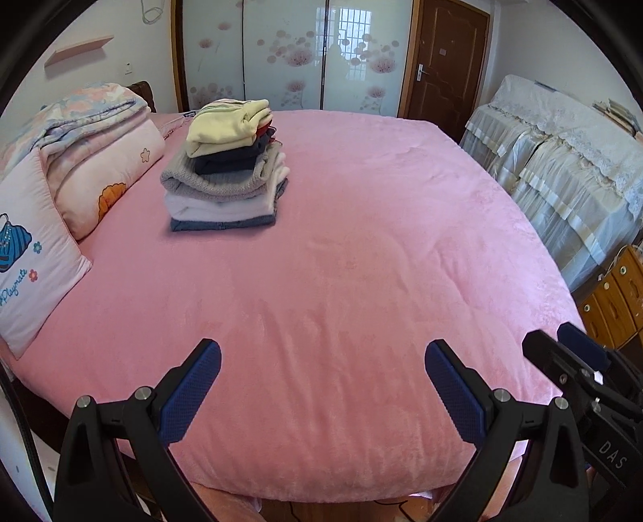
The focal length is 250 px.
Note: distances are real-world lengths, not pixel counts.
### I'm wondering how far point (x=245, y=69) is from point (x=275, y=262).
215.2 centimeters

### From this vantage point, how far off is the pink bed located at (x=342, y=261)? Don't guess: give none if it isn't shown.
48.3 centimeters

